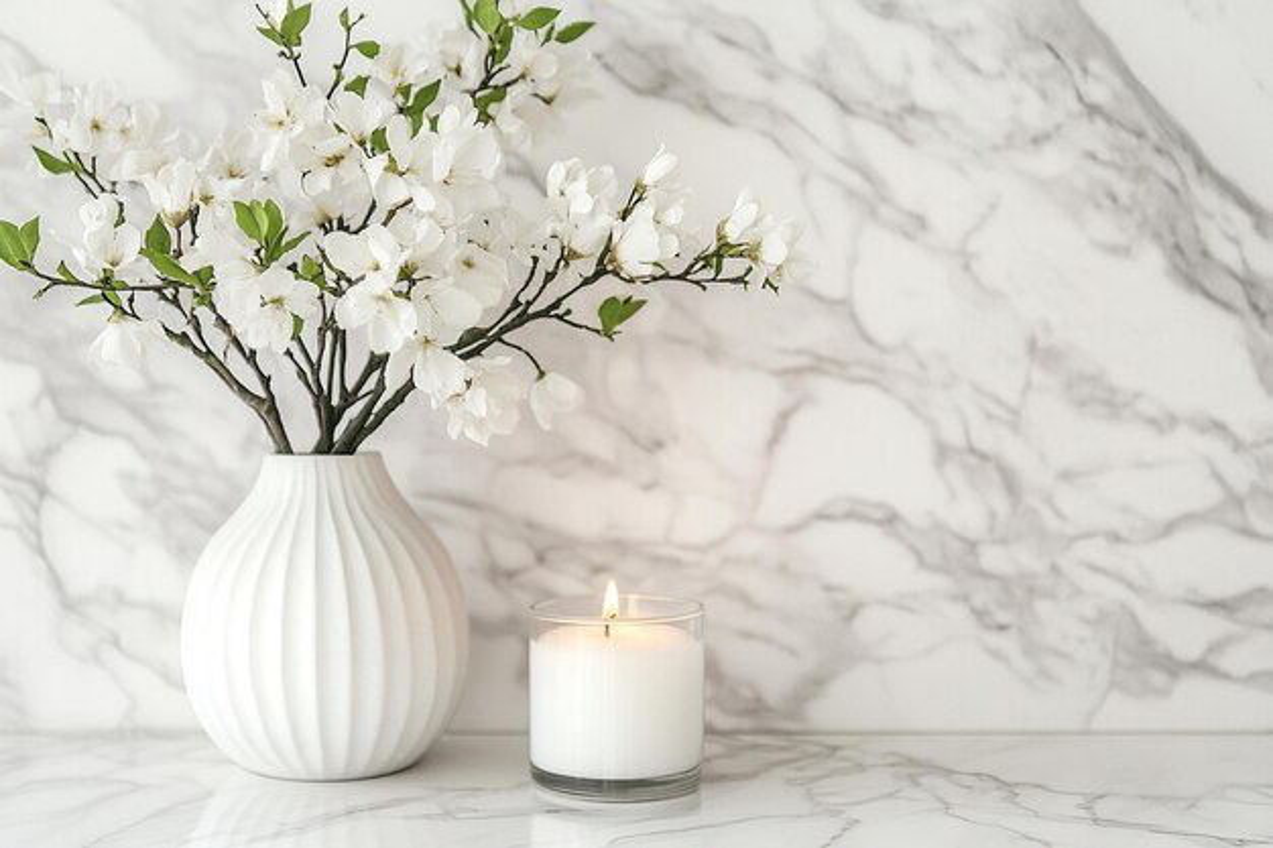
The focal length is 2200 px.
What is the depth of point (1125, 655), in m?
1.218
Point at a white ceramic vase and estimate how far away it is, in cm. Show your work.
Pixel: (324, 625)
Edges: (324, 458), (324, 779)
Size in pixels = 779 - 458 = 321 px
Real size: about 16.0 cm
Distance from the camera = focal length * real size / size in pixels = 2200 * 16.0 / 321 = 109.7 cm
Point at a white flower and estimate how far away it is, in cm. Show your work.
Pixel: (285, 114)
Edges: (265, 169), (297, 84)
Size in pixels = sqrt((297 - 265)^2 + (169 - 84)^2) = 91 px
Real size: about 4.4 cm
Distance from the camera = focal length * real size / size in pixels = 2200 * 4.4 / 91 = 106.4 cm
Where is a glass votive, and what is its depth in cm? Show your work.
Pixel: (617, 696)
Edges: (613, 584), (619, 800)
Size in pixels = sqrt((619 - 613)^2 + (800 - 584)^2) = 216 px
Real size: about 10.6 cm
Distance from the camera = focal length * real size / size in pixels = 2200 * 10.6 / 216 = 108.0 cm
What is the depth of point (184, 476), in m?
1.209
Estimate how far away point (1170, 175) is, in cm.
121.0
